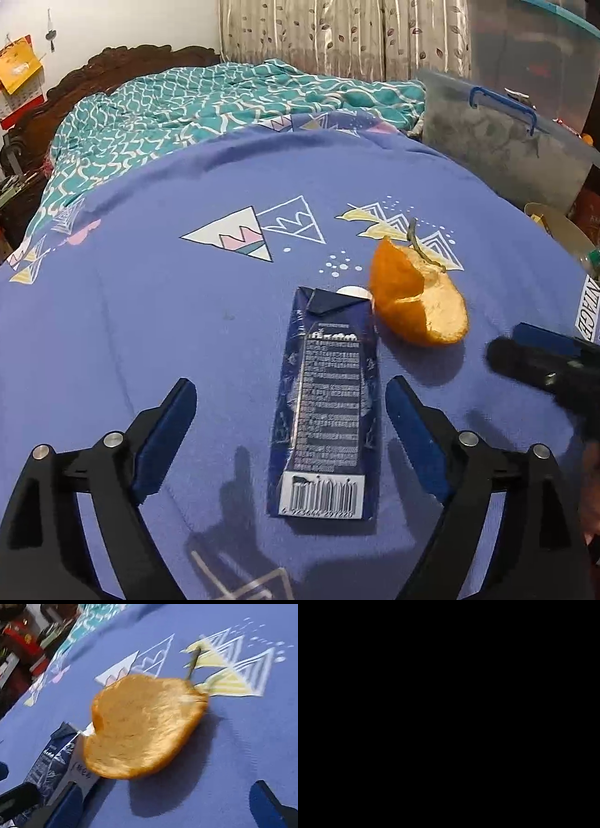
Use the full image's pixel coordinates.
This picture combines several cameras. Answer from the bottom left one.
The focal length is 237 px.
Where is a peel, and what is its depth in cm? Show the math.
Pixel: (144, 726)
Opposite edges: (92, 724), (193, 731)
Size in the image = √((193 - 92)² + (731 - 724)²) = 101 px
True size ≈ 7.6 cm
Distance from the camera = focal length × true size / size in the image = 237 × 7.6 / 101 = 17.8 cm
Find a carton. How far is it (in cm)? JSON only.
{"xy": [58, 761], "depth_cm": 17.3}
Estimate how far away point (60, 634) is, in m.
1.84
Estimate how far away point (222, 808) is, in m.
0.14
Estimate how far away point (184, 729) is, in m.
0.16
